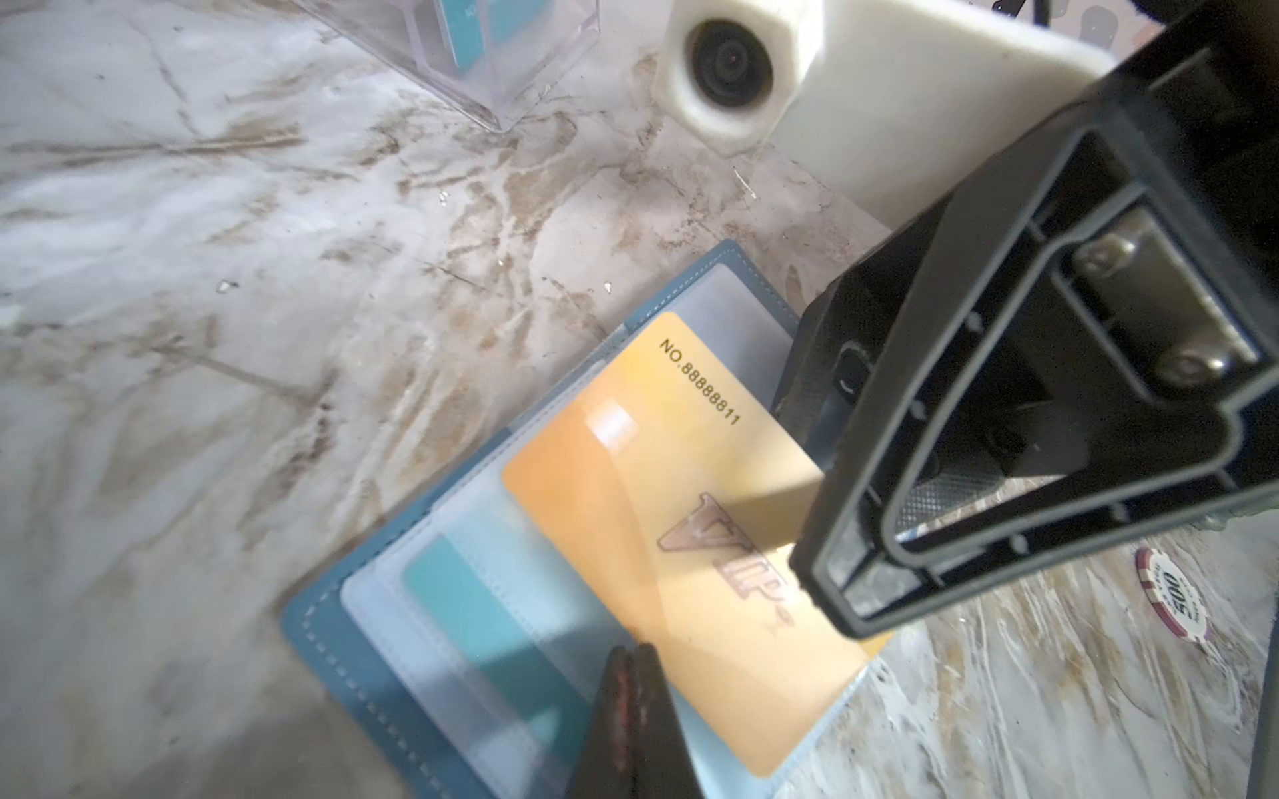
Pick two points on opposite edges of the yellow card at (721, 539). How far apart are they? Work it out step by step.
Actual size ≈ 5.4 cm
Opposite edges: (624, 624), (811, 461)
Size in the image = √((811 − 624)² + (624 − 461)²) = 248 px
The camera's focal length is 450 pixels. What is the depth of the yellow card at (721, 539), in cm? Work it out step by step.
Distance from the camera = focal length × actual size / size in the image = 450 × 5.4 / 248 = 9.8 cm
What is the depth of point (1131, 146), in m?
0.068
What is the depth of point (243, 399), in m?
0.101
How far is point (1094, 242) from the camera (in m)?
0.070
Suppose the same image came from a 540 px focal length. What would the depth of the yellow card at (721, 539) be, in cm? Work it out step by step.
Distance from the camera = focal length × actual size / size in the image = 540 × 5.4 / 248 = 11.8 cm
